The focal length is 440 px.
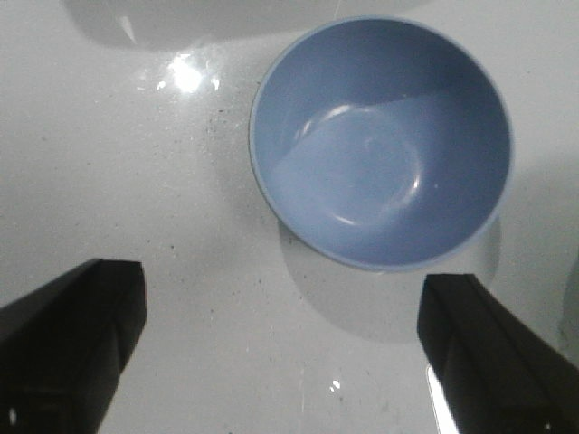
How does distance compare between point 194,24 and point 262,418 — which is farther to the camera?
point 194,24

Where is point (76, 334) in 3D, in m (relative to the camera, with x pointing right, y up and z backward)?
(-0.038, -0.025, -0.080)

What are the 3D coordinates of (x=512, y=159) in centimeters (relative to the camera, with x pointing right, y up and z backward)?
(11.1, 1.9, -22.3)

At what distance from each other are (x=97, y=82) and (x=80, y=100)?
0.02 metres

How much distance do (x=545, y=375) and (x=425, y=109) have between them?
216 millimetres

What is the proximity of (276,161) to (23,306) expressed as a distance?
0.619ft

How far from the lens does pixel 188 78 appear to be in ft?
0.95

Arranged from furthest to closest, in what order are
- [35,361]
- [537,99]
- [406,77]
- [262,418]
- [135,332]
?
[537,99], [406,77], [262,418], [135,332], [35,361]

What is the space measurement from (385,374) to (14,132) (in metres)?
0.27

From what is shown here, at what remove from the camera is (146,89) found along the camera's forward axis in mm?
287

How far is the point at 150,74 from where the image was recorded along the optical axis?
0.951 feet

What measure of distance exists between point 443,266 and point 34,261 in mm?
240

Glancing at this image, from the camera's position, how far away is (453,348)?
0.09 metres

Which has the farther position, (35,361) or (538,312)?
(538,312)

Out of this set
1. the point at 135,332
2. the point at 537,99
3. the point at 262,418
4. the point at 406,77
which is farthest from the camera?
the point at 537,99

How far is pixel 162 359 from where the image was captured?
0.814ft

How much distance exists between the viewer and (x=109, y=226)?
0.869ft

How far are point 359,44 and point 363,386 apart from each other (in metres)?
0.19

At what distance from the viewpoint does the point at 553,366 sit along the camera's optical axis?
7.7 cm

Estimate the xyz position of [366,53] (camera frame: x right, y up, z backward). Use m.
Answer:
(0.045, 0.083, -0.259)

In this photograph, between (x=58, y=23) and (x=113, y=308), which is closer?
(x=113, y=308)

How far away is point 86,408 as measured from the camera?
0.07 metres

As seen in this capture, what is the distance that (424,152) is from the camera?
27.3 cm
